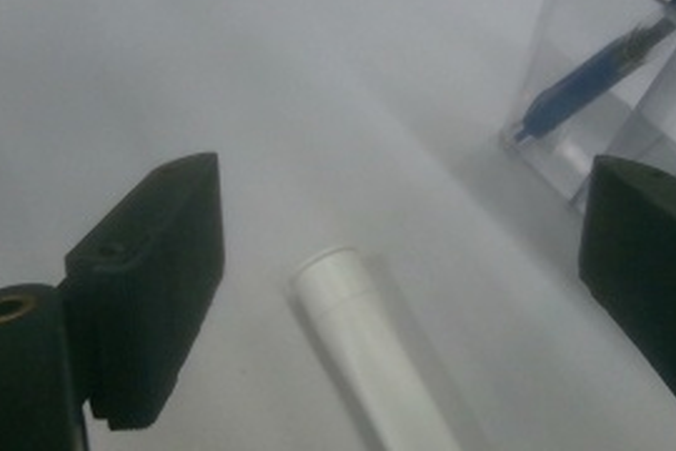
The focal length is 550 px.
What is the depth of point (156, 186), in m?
0.085
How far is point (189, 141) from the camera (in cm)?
23.6
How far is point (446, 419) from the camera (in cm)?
17.7
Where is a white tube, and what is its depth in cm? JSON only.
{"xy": [336, 294], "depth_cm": 17.5}
